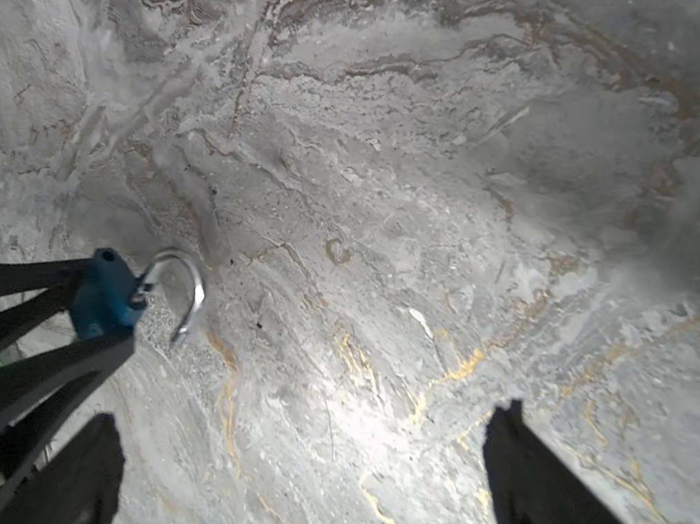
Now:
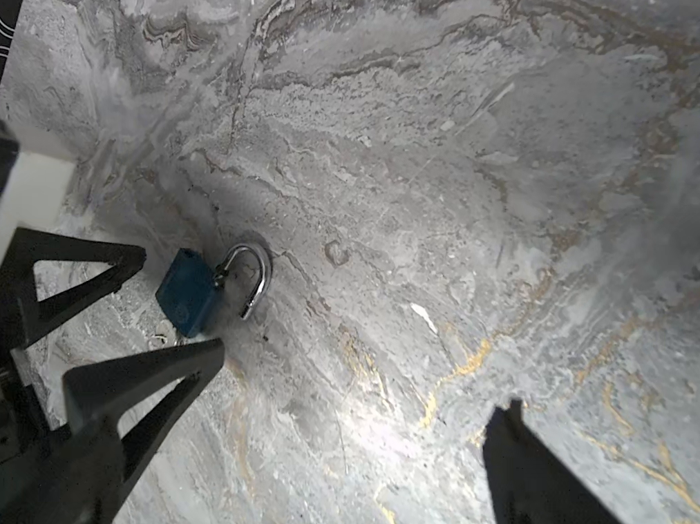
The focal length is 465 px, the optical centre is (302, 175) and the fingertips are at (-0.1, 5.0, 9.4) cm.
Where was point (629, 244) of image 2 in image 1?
[623, 276]
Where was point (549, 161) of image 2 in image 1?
[556, 189]
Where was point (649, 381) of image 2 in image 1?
[628, 401]
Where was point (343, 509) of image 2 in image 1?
[327, 492]
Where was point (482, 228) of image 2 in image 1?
[485, 245]
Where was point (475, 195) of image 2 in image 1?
[481, 212]
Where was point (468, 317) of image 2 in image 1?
[464, 327]
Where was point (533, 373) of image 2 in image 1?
[521, 384]
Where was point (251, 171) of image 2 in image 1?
[253, 159]
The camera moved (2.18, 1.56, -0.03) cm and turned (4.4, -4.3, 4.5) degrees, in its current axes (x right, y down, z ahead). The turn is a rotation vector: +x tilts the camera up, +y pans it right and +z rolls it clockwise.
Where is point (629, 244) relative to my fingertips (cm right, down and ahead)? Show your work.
In image 1: (623, 276)
Lens distortion: small
With the camera's turn undone = (623, 276) rotated by (-4.4, 4.3, -4.5) degrees = (693, 292)
Shift in x = 693 - 629 = 64 px
Pixels from centre = 693 - 302 = 391 px
Depth = (focal length * move right - pixels from centre * move ahead) / shift = (465 * 2.18 - 391 * (-0.03)) / 64 = (1013.7 - (-11.73)) / 64 = 1025.43 / 64 = 16.0 cm
Right of the camera ~ 11.3 cm
Down from the camera ~ 2.2 cm
Offset = (right, down, depth) - fingertips = (11.3, 2.2, 16.0) - (-0.1, 5.0, 9.4) = (11.4, -2.8, 6.6) cm
Would closing now pinch that exact spot? no
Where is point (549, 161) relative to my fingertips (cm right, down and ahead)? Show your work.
In image 1: (556, 189)
Lens distortion: small
With the camera's turn undone = (556, 189) rotated by (-4.4, 4.3, -4.5) degrees = (606, 204)
Shift in x = 606 - 549 = 57 px
Pixels from centre = 606 - 302 = 304 px
Depth = (focal length * move right - pixels from centre * move ahead) / shift = (465 * 2.18 - 304 * (-0.03)) / 57 = (1013.7 - (-9.12)) / 57 = 1022.82 / 57 = 17.9 cm
Right of the camera = (x - centre x) * depth / focal length = (549 - 302) * 17.9 / 465 = 9.5 cm
Down from the camera = (y - centre y) * depth / focal length = (161 - 175) * 17.9 / 465 = -0.5 cm
Offset = (right, down, depth) - fingertips = (9.5, -0.5, 17.9) - (-0.1, 5.0, 9.4) = (9.6, -5.5, 8.5) cm
Would closing now pinch that exact spot? no
